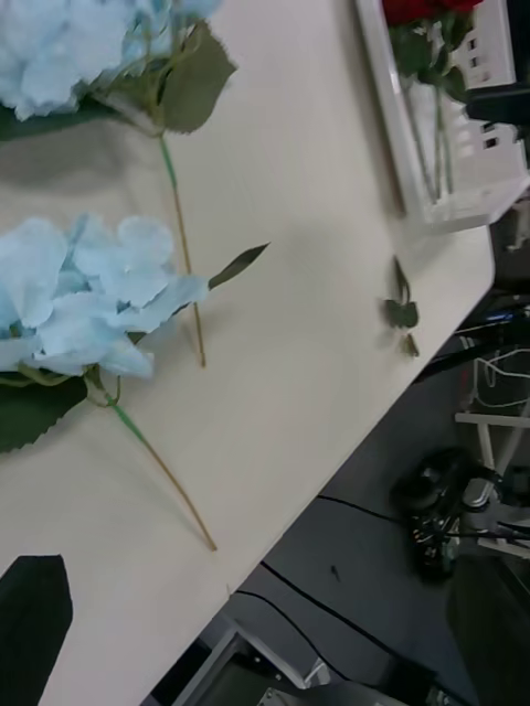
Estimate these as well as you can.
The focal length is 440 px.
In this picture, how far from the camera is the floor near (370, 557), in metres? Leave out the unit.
1.968
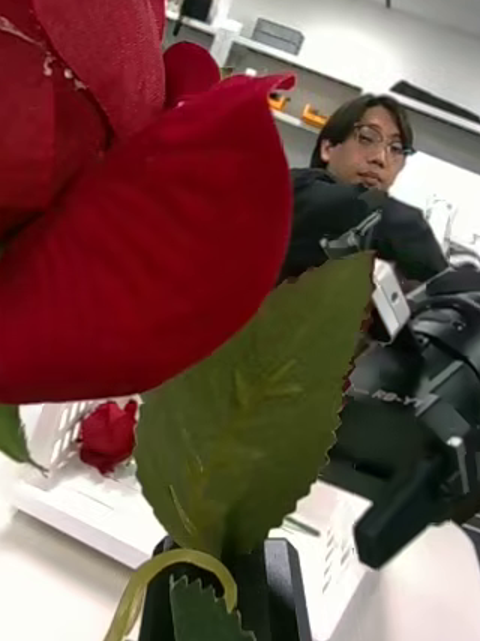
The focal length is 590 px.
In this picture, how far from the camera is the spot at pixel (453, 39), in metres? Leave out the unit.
4.852
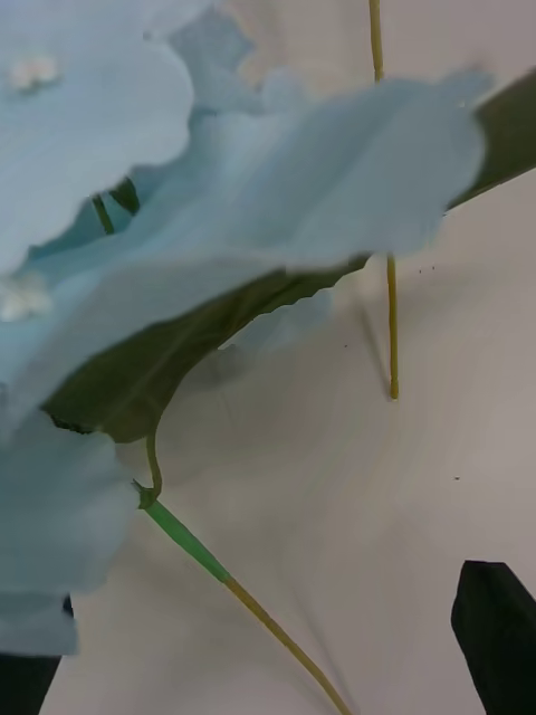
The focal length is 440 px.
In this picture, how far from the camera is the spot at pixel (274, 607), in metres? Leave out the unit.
0.166
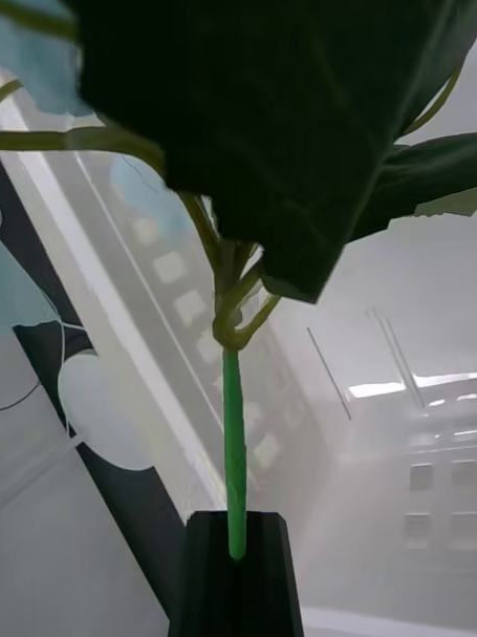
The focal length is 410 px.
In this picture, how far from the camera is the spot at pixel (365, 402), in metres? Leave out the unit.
0.282
